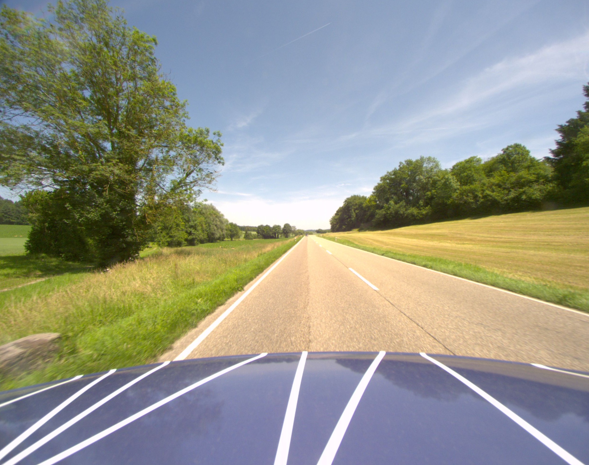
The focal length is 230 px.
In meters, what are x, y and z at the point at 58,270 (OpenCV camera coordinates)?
(-20.53, 3.34, 21.17)

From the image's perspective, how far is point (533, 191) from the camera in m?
46.9

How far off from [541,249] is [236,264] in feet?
76.8

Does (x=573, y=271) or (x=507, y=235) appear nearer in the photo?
(x=573, y=271)

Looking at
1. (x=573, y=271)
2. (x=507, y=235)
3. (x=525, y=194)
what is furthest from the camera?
(x=525, y=194)

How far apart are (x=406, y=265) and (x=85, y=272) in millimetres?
22982

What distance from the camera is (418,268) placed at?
11.2 meters

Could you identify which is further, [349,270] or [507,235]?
[507,235]

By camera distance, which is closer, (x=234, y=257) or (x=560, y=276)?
(x=560, y=276)

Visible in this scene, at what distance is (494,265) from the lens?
44.6 ft

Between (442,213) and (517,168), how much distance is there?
963 inches

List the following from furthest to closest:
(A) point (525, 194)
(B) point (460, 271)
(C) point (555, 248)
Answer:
(A) point (525, 194) → (C) point (555, 248) → (B) point (460, 271)

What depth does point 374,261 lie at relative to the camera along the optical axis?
1398 centimetres

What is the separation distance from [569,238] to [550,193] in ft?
126

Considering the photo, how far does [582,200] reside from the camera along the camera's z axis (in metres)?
40.2

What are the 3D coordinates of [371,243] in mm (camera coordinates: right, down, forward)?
(12903, 1972, 37510)

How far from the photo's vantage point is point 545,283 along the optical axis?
9345mm

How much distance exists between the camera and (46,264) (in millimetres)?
22407

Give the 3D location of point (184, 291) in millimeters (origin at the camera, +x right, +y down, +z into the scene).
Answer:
(-4455, 2440, 9599)

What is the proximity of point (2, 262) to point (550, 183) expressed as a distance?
286 feet

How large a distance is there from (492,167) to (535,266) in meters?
82.9

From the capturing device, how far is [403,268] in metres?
11.3

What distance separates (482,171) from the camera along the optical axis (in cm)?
6835
